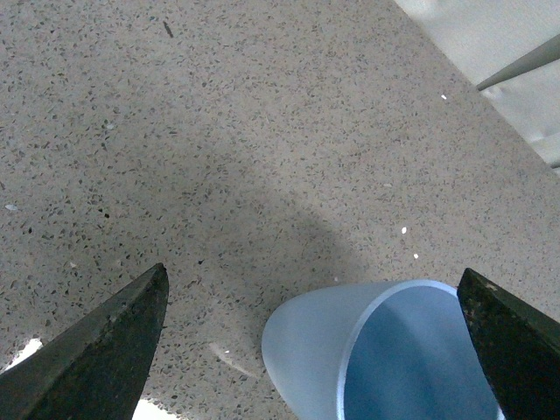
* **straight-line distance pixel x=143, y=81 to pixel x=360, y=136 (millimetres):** 156
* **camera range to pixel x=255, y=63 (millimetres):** 239
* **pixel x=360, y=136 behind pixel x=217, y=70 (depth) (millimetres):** 39
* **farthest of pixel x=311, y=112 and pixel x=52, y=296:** pixel x=311, y=112
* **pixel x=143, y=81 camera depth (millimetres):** 205
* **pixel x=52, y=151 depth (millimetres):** 178
